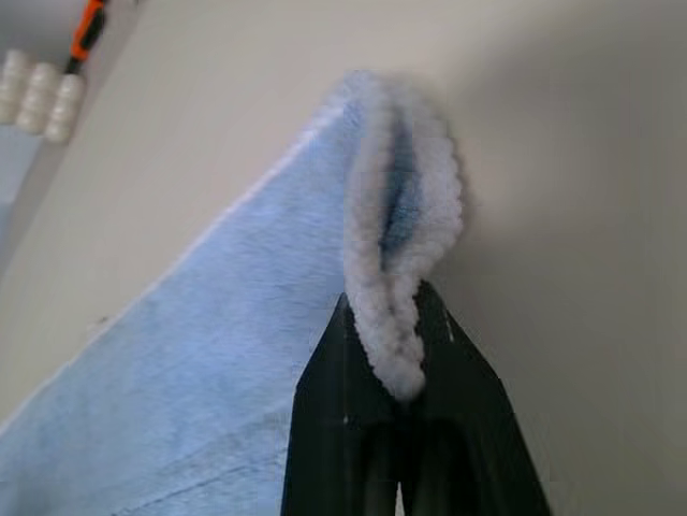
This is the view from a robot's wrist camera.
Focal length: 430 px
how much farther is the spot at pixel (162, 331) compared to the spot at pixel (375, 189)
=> 8.8 centimeters, approximately.
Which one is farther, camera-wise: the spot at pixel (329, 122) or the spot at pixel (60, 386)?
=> The more distant is the spot at pixel (60, 386).
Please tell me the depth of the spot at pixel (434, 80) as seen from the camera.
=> Roughly 10.1 centimeters.
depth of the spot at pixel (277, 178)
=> That's 12.5 centimeters.
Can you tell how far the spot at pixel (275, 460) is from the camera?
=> Close to 11.5 centimeters.
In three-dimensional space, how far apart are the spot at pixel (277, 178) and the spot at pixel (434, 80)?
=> Close to 5.1 centimeters.
